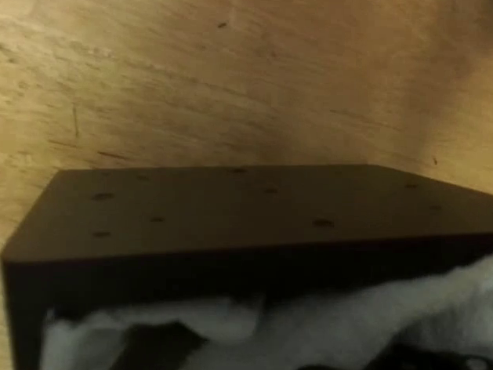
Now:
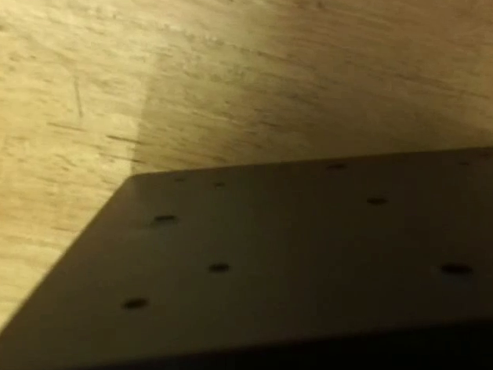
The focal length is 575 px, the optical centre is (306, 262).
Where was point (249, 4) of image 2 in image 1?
[218, 51]
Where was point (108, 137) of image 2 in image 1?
[99, 153]
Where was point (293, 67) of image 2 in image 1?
[251, 101]
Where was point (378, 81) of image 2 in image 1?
[317, 114]
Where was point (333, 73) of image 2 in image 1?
[282, 107]
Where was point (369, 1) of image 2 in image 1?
[310, 53]
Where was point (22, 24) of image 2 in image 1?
[31, 59]
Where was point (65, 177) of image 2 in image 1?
hidden
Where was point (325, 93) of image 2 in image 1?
[276, 122]
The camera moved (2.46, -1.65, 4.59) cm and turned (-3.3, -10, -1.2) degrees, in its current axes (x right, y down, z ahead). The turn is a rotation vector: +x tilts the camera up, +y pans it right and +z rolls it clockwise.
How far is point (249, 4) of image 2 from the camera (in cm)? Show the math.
In image 1: (218, 51)
Lens distortion: small
Without the rotation = (218, 51) rotated by (3.3, 10, 1.2) degrees = (323, 14)
Shift in x = 323 - 249 = 74 px
Pixels from centre = 323 - 306 = 17 px
Depth = (focal length · move right - pixels from centre · move ahead) / shift = (575 · 2.46 - 17 · 4.59) / 74 = (1414.5 - 78.03) / 74 = 1336.47 / 74 = 18.1 cm
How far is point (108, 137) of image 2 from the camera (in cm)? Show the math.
In image 1: (99, 153)
Lens distortion: small
Without the rotation = (99, 153) rotated by (3.3, 10, 1.2) degrees = (207, 121)
Shift in x = 207 - 108 = 99 px
Pixels from centre = 207 - 306 = -99 px
Depth = (focal length · move right - pixels from centre · move ahead) / shift = (575 · 2.46 - (-99) · 4.59) / 99 = (1414.5 - (-454.41)) / 99 = 1868.91 / 99 = 18.9 cm
